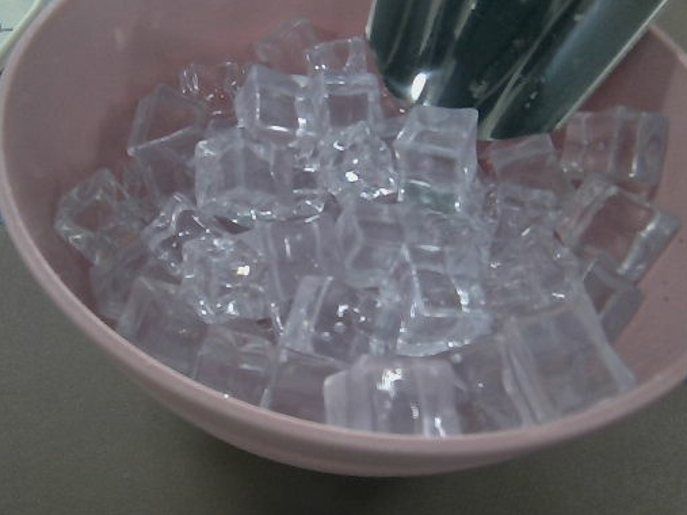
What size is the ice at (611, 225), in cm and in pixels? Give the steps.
Real size ≈ 2.9 cm
Endpoints: (569, 202), (660, 251)
Size in the image = √((660 - 569)² + (251 - 202)²) = 103 px
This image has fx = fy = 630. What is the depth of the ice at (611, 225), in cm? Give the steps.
Depth = focal length × real size / size in the image = 630 × 2.9 / 103 = 17.7 cm
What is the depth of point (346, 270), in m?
0.169
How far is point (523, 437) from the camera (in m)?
0.118
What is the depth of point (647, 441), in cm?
21.9
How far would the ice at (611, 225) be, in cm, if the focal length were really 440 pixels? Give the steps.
Depth = focal length × real size / size in the image = 440 × 2.9 / 103 = 12.4 cm
